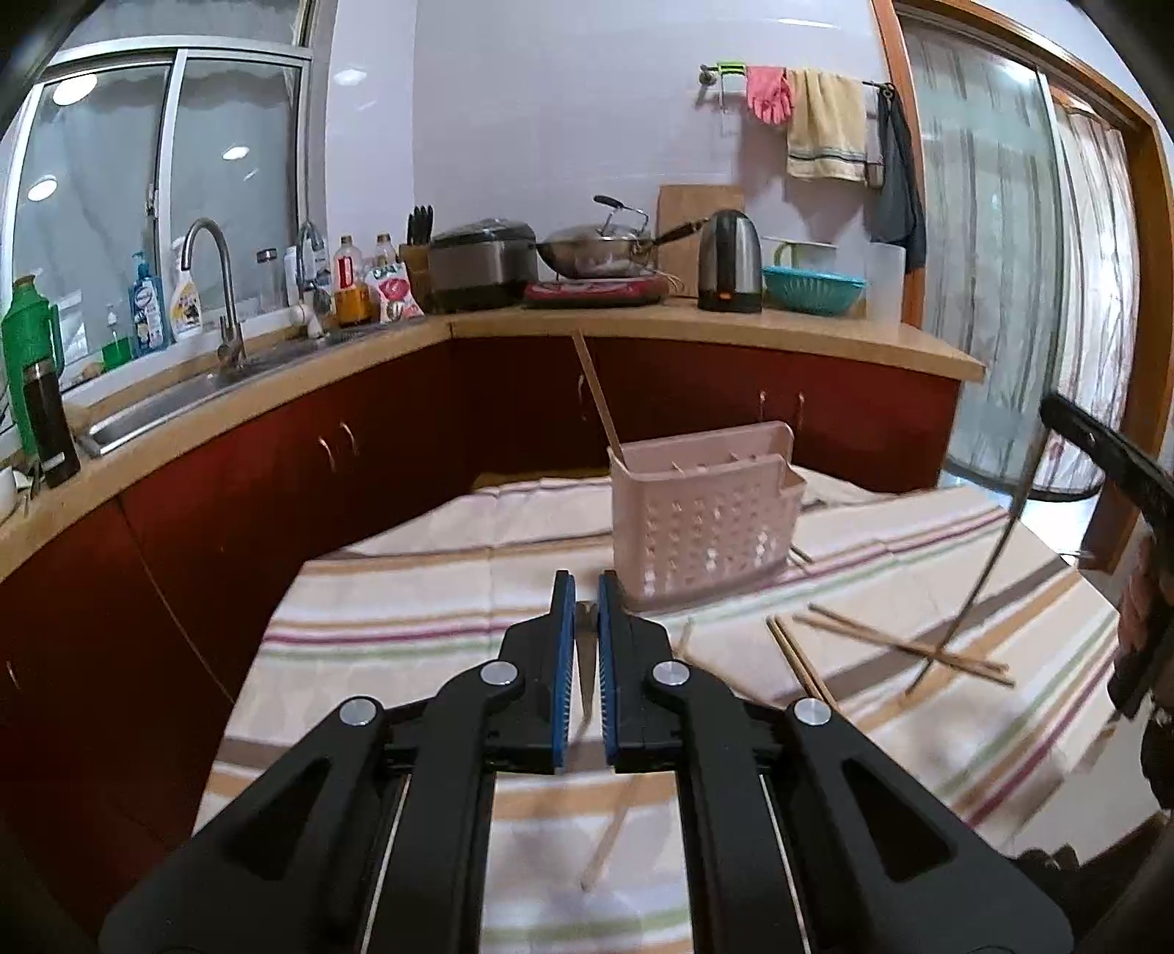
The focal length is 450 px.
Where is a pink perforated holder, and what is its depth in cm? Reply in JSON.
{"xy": [703, 508], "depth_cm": 34.9}
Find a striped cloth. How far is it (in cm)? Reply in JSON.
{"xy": [417, 604], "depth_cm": 41.1}
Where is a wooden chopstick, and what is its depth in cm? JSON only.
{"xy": [882, 637], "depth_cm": 33.2}
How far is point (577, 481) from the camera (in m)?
0.66
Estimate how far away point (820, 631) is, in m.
0.35
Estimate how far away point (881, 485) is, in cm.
76.4
